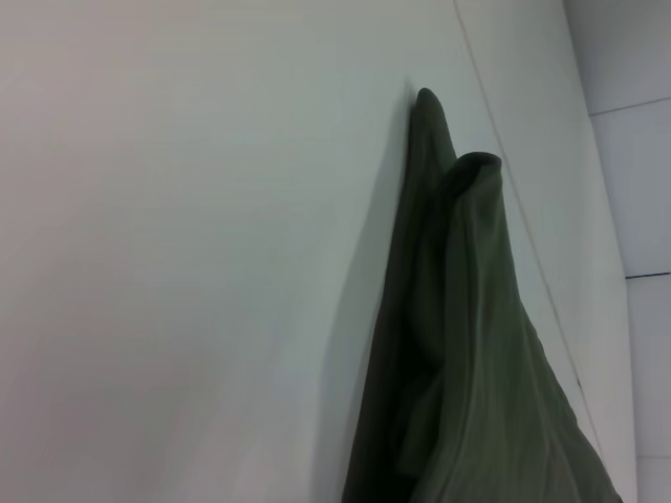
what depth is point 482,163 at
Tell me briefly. In camera coordinates, point 482,163 has a depth of 29.4 cm.
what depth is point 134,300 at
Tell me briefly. In camera coordinates, point 134,300 has a depth of 13.7 cm.
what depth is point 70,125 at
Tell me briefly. In camera coordinates, point 70,125 has a depth of 12.9 cm.
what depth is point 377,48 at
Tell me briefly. In camera coordinates, point 377,48 has a depth of 27.8 cm.
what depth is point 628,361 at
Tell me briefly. In camera coordinates, point 628,361 has a depth of 104.2 cm.
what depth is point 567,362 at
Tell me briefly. In camera coordinates, point 567,362 has a depth of 58.8 cm.
